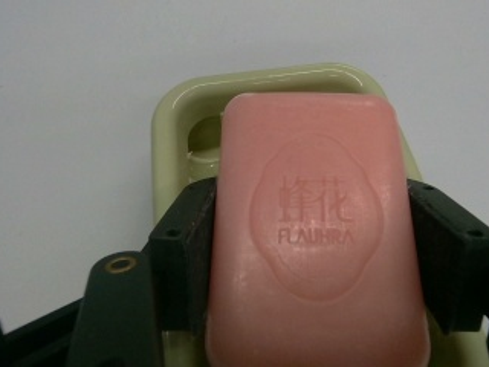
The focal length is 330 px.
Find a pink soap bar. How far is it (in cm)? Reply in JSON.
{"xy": [315, 297], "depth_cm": 7.3}
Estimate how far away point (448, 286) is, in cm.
7.4
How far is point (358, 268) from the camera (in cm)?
7.6
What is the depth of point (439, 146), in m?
0.150
